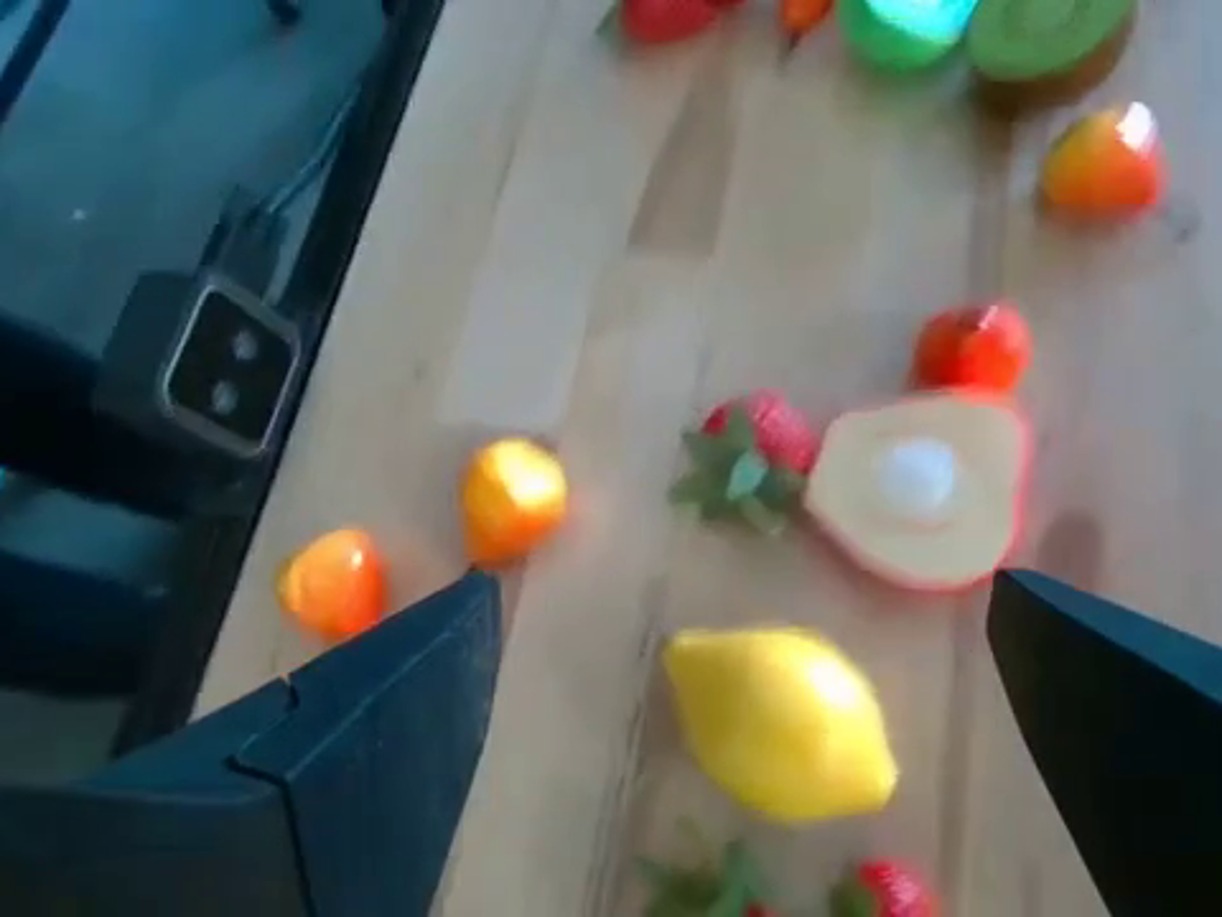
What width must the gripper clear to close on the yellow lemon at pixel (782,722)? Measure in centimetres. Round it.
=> ~5cm
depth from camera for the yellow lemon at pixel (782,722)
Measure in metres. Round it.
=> ~0.19m
